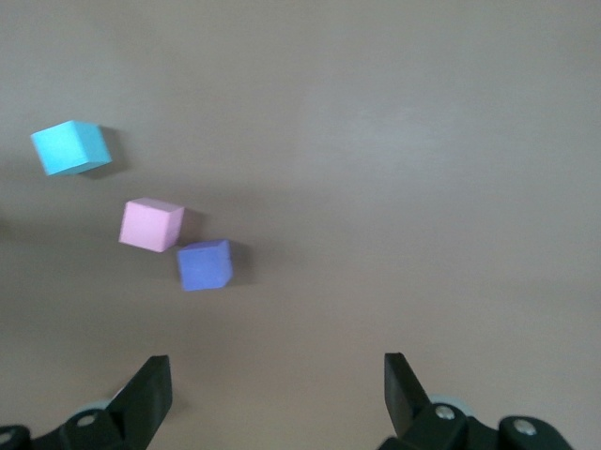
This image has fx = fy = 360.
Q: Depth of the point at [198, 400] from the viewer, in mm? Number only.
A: 619
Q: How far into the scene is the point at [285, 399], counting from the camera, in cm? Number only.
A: 61
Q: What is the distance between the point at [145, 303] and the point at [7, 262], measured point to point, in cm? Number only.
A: 23
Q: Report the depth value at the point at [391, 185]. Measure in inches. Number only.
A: 21
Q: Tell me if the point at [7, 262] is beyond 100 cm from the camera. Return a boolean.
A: False
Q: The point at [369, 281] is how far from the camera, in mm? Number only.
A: 569
